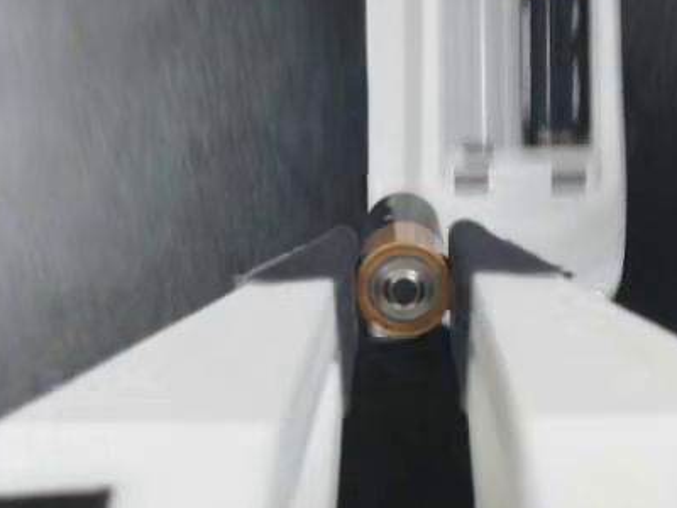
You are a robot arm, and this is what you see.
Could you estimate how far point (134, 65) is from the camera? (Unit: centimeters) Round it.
approximately 25 centimeters

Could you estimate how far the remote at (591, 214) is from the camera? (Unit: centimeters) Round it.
approximately 22 centimeters

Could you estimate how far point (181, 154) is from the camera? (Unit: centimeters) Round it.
approximately 25 centimeters

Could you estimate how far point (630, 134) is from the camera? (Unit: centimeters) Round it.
approximately 24 centimeters

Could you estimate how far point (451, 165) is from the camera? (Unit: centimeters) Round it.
approximately 22 centimeters

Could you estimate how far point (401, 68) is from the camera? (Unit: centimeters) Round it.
approximately 24 centimeters

